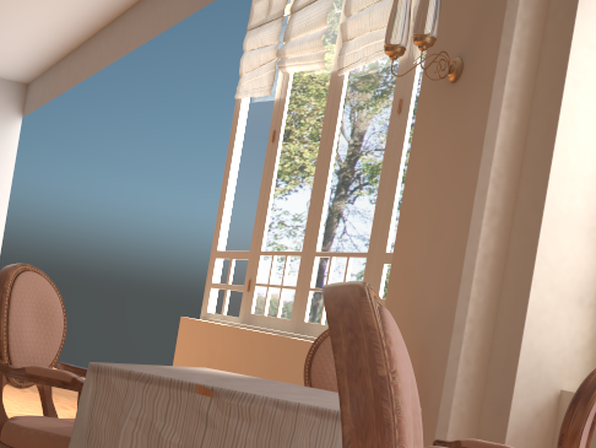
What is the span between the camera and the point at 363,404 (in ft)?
3.10

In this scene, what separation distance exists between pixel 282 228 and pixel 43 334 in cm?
339

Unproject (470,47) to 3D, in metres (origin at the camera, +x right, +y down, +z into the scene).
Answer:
(0.65, -0.67, 4.27)

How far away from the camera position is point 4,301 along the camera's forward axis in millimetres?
3411

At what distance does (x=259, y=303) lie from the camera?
701 centimetres

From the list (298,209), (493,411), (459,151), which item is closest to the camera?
(493,411)

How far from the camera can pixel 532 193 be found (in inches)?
157

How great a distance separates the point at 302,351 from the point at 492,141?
2.23 metres

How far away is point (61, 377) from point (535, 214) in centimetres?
178

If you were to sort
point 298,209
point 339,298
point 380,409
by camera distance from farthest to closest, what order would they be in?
point 298,209 > point 339,298 > point 380,409

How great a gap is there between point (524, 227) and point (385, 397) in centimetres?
312

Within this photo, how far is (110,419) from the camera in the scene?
9.74 ft

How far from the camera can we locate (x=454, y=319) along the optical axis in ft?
13.1

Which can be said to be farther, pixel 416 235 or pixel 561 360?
pixel 416 235

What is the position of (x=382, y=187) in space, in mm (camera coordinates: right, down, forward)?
(438, -188, 5777)

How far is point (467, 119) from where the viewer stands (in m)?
4.19

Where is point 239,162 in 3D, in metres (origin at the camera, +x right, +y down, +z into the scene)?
(-0.42, -0.43, 7.81)

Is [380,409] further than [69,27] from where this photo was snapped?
No

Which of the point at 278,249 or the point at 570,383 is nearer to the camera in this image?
the point at 570,383

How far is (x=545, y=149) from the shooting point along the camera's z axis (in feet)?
13.0

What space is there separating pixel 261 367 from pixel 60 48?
931cm

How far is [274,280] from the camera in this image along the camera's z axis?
686 centimetres

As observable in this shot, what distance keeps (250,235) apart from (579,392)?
4.72 metres
